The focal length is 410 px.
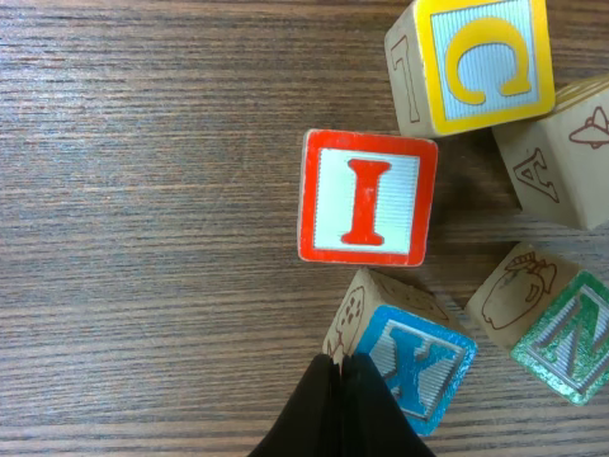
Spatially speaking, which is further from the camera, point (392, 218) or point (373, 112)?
point (373, 112)

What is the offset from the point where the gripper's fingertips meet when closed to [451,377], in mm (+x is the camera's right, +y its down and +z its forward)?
(29, 4, 7)

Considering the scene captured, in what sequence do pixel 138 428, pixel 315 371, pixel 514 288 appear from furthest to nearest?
pixel 138 428, pixel 514 288, pixel 315 371

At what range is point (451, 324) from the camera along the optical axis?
104 millimetres

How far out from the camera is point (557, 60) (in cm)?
11.5

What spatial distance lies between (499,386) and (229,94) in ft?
0.423

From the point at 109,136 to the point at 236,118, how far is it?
0.035 meters

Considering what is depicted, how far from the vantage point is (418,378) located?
4.01 inches

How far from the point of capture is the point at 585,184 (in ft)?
0.302

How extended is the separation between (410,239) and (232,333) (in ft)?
0.217

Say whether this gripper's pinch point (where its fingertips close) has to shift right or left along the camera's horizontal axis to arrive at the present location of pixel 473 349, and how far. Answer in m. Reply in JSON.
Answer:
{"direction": "right", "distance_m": 0.035}

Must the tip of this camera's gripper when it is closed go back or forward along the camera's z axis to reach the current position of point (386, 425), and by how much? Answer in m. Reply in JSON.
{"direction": "back", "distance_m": 0.034}

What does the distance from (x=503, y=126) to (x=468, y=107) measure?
0.090 ft

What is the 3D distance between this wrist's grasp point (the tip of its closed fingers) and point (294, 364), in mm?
41

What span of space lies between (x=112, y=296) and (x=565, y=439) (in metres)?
0.163

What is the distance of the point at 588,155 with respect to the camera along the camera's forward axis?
9.1cm

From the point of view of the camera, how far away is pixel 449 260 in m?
0.127

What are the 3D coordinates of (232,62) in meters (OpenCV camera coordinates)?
(-0.019, -0.045, 0.115)

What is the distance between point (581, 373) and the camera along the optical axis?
0.103 metres

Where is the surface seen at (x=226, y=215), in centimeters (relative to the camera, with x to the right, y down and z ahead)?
(-2.2, -0.4, 12.3)

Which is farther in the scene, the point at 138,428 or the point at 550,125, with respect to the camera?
the point at 138,428

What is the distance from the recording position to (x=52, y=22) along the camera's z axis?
11.3 cm

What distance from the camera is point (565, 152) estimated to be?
0.297ft

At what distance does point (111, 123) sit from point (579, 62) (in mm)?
137

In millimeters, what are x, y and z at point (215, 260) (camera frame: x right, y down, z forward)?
(-26, 10, 126)

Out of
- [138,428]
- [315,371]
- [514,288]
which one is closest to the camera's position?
[315,371]

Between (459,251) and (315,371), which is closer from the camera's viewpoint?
(315,371)
